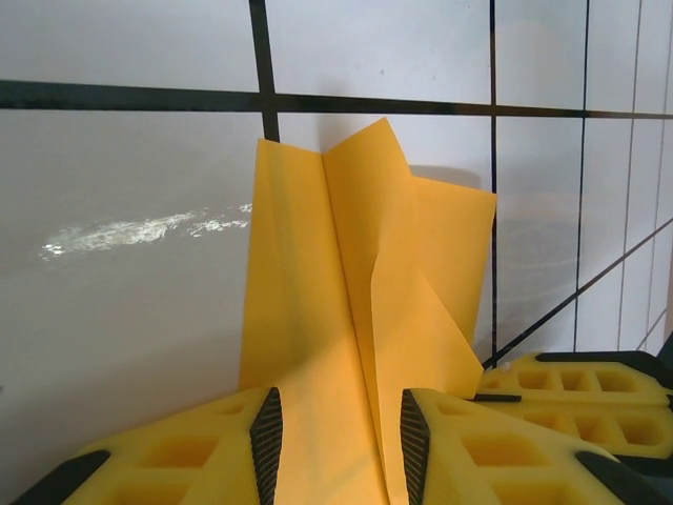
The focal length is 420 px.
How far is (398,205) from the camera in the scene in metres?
0.10

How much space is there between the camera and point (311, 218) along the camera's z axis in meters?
0.10

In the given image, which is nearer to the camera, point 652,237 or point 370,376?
point 370,376

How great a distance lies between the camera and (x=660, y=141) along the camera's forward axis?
1.147 feet

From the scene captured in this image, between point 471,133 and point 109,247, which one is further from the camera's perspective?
point 471,133

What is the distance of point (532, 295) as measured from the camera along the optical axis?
19.6cm

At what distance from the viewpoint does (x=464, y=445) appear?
6.8 centimetres

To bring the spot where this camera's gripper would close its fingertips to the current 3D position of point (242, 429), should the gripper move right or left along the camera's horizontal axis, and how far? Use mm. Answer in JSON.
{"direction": "left", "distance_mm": 17}

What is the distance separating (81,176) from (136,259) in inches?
0.64

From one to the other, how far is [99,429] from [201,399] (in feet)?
0.06

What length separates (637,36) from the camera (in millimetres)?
270

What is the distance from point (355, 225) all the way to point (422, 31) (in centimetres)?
6.5

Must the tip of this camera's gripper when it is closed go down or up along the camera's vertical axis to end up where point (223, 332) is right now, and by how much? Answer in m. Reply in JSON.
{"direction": "up", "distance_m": 0.018}

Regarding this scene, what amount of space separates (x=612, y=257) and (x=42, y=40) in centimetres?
32.6

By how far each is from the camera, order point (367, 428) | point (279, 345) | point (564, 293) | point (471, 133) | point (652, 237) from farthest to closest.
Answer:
point (652, 237)
point (564, 293)
point (471, 133)
point (367, 428)
point (279, 345)

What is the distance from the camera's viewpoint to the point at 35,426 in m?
0.07

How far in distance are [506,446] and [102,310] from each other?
0.237 feet

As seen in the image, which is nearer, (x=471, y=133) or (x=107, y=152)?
(x=107, y=152)

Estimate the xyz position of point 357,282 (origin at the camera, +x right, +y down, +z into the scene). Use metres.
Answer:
(0.006, 0.007, 0.108)

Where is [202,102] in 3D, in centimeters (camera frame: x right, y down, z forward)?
(-2.5, -2.9, 7.9)

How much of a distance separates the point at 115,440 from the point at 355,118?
8.6 cm

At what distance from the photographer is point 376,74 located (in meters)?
0.11

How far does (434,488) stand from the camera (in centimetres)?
6.6

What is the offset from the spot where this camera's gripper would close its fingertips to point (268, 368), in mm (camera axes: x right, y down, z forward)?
(-17, -8, 2)

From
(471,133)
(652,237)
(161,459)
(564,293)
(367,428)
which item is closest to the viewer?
(161,459)

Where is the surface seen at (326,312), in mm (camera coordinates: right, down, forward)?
(-2, 15, 106)

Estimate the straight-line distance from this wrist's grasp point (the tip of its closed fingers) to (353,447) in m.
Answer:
0.03
